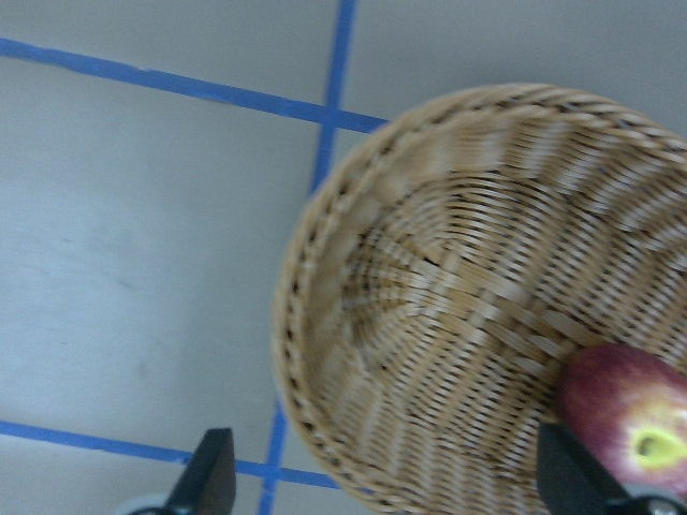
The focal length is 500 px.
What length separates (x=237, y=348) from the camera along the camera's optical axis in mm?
320

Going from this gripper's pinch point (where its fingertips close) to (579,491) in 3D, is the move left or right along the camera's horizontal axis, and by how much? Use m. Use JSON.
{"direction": "right", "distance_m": 0.044}

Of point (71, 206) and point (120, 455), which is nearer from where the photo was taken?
point (71, 206)

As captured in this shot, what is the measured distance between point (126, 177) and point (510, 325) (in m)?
0.250

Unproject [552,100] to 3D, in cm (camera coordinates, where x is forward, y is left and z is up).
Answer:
(23.4, -9.7, 7.4)

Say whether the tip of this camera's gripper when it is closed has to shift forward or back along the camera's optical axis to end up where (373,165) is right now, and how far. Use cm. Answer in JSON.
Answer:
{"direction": "forward", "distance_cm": 7.2}

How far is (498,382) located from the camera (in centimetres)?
31.9

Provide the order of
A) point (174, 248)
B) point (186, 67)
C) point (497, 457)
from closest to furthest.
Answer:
point (186, 67), point (174, 248), point (497, 457)

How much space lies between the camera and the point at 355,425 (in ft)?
0.942

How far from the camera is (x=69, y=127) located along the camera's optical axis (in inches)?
11.31

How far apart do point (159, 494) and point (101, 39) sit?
291 mm

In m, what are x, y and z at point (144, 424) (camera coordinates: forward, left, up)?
(0.329, 0.133, -0.110)

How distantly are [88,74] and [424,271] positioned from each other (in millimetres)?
225

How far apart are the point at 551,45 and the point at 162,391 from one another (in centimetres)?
31.9

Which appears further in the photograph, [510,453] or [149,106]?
[510,453]

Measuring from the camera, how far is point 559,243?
30.2 cm

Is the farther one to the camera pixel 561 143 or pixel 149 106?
pixel 149 106

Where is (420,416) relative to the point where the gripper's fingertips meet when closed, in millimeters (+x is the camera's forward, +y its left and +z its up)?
(162, -36, -45)

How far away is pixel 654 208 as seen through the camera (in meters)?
0.278

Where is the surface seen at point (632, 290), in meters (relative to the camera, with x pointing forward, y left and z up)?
(0.313, -0.180, -0.021)

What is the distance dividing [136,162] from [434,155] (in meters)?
0.172

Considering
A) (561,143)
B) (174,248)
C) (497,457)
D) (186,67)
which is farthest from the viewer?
(497,457)

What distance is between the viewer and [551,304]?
30.8 cm

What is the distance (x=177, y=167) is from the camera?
0.294 meters

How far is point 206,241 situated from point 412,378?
0.154 m

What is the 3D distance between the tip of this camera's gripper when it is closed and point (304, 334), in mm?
99

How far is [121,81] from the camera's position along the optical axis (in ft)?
0.928
